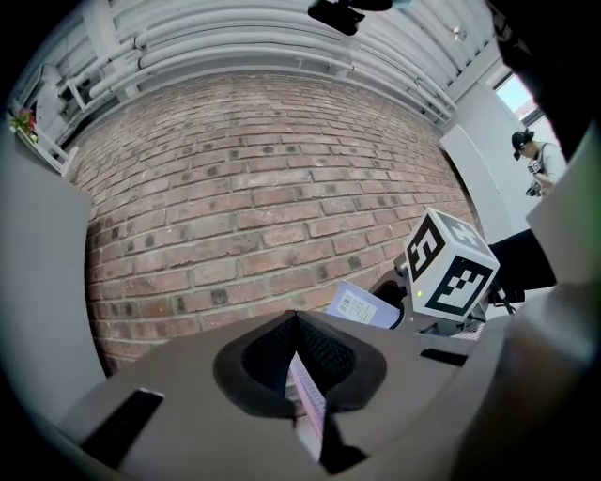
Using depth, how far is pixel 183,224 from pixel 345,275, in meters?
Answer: I'd say 0.457 meters.
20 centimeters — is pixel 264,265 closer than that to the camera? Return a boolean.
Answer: false
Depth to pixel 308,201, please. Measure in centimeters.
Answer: 40.8 centimeters from the camera.
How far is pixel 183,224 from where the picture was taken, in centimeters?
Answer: I'd estimate 31.0 centimeters.
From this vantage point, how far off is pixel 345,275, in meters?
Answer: Around 0.376 meters.
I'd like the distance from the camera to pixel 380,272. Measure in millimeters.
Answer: Depth: 404 millimeters.
